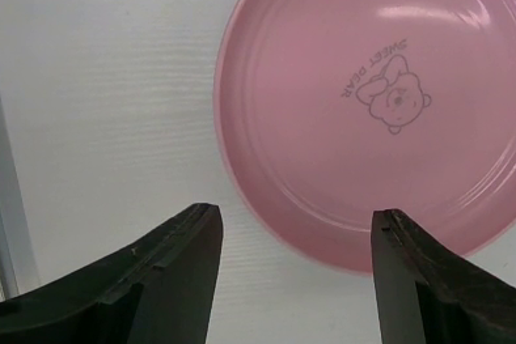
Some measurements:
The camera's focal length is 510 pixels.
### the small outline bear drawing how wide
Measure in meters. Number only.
0.033

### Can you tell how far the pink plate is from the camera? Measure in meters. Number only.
0.277

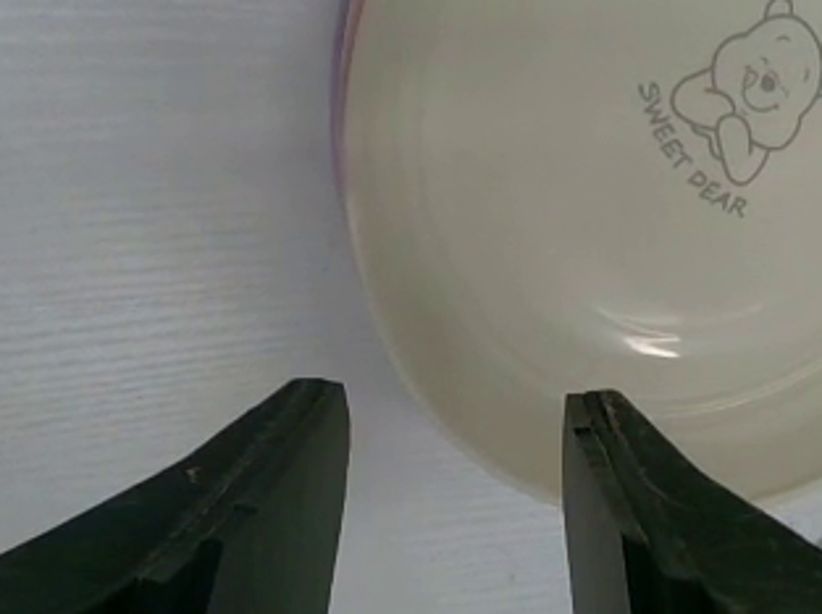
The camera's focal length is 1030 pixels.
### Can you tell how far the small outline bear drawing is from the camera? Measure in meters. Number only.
0.242

